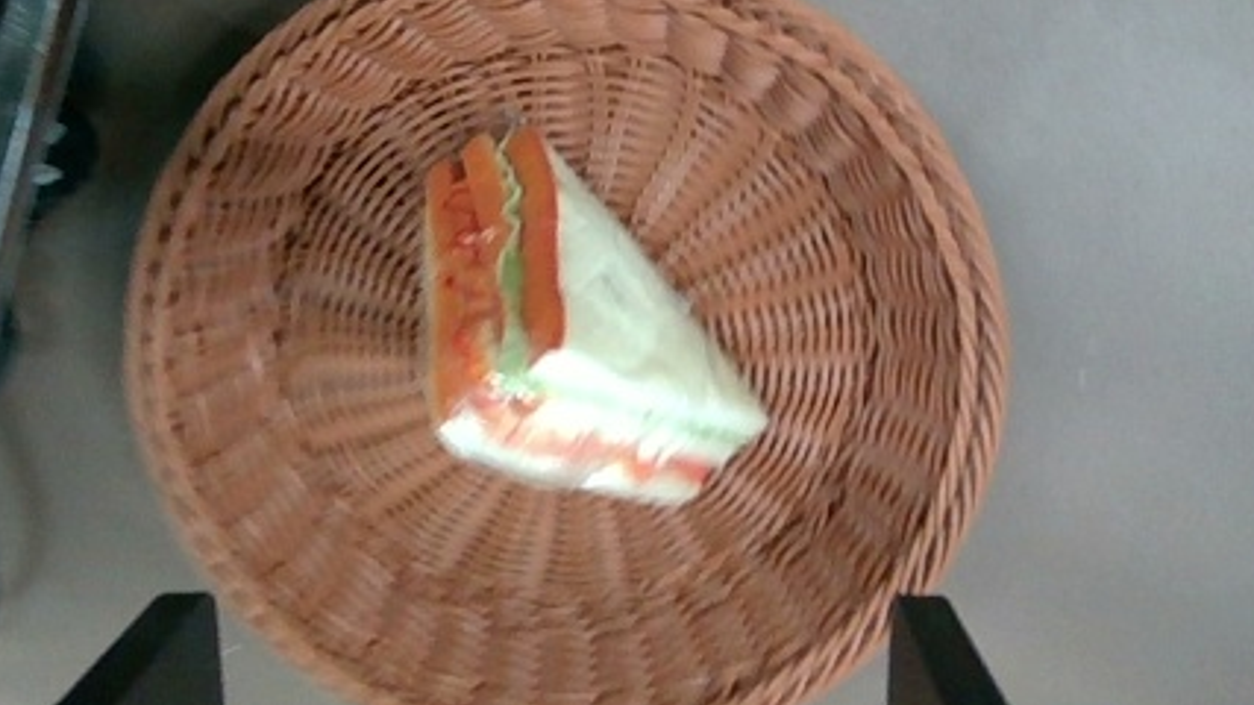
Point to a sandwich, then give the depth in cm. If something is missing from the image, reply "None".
x=568, y=324, 30 cm
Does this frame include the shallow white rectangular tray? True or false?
false
